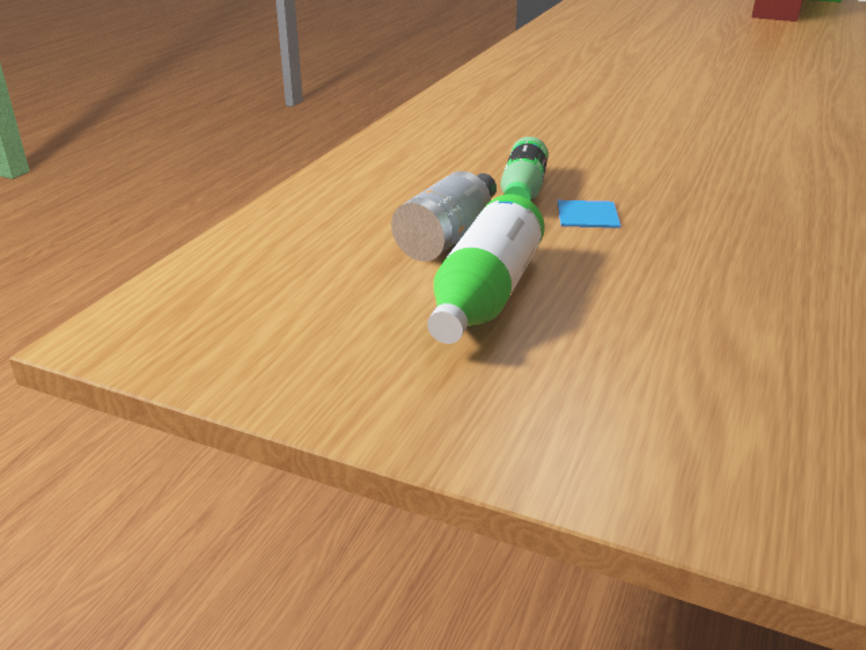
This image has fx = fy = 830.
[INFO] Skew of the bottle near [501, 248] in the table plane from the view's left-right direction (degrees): 70
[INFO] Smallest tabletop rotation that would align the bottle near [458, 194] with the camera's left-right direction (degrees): 58
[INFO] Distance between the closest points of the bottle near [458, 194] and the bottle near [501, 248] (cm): 1.0
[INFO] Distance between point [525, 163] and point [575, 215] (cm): 8.4
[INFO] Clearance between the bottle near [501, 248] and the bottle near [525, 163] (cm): 8.3
